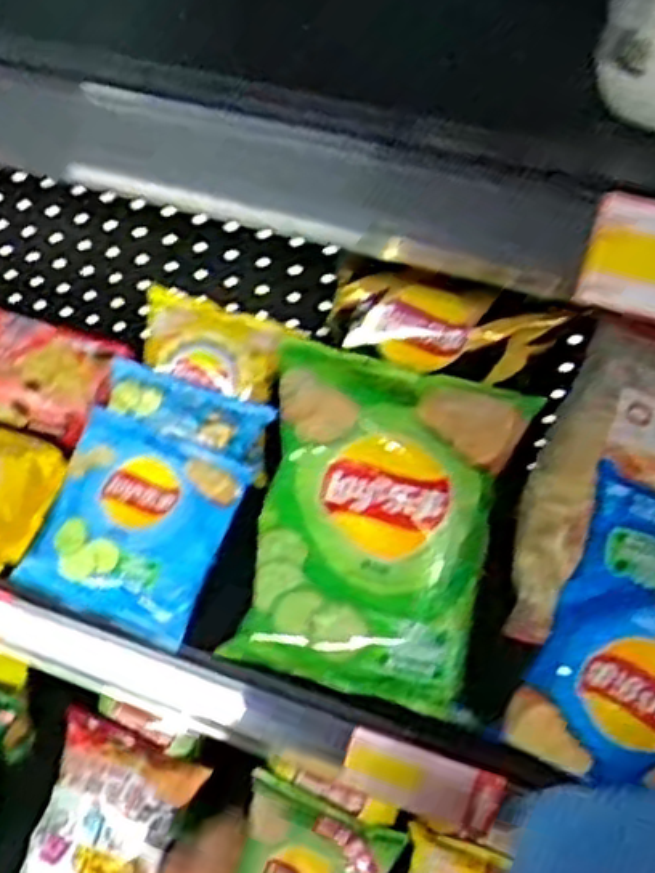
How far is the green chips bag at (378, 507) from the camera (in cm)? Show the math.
Endpoints: (411, 372), (336, 689)
Real size: about 20.9 cm
Size in pixels = sqrt((411 - 336)^2 + (689 - 372)^2) = 326 px
Focal length: about 1040 px
Distance = focal length * real size / size in pixels = 1040 * 20.9 / 326 = 66.7 cm
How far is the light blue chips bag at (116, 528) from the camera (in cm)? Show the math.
Endpoints: (173, 436), (92, 618)
Real size: about 14.3 cm
Size in pixels = sqrt((173 - 92)^2 + (618 - 436)^2) = 199 px
Distance = focal length * real size / size in pixels = 1040 * 14.3 / 199 = 74.7 cm
